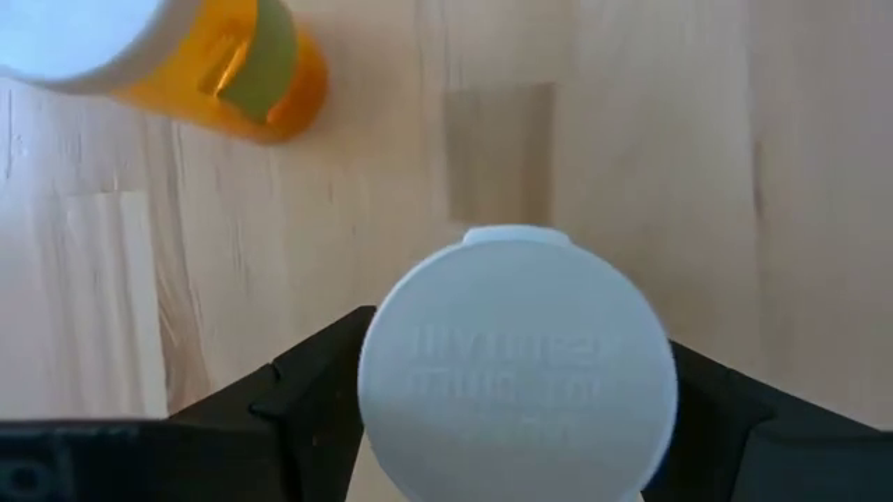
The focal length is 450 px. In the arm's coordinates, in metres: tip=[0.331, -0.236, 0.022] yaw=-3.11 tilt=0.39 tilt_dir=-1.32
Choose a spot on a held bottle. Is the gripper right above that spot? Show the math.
Held bottle: pixel (519, 379)
Spot straight below the gripper: (491, 334)
Gap right in the image ~ 0.004 m
Gap up in the image ~ 0.000 m
Image right, in the arm's axes = (cos(yaw), sin(yaw)) = (cos(-3.11), sin(-3.11)) = (-1.000, -0.032)
Image up, in the arm's axes = (-sin(yaw), cos(yaw)) = (0.032, -1.000)
Move = gap right * image right + gap up * image up = 0.004 * (-1.000, -0.032) + 0.000 * (0.032, -1.000) = (-0.004, 0.000) m
Goal = tip + move = (0.331, -0.236) + (-0.004, 0.000) = (0.327, -0.236) m
Distance to move = sqrt((-0.004)**2 + 0.000**2) = 0.004 m
Lined up (within 0.02 m)? 0.004 < 0.02, so yes
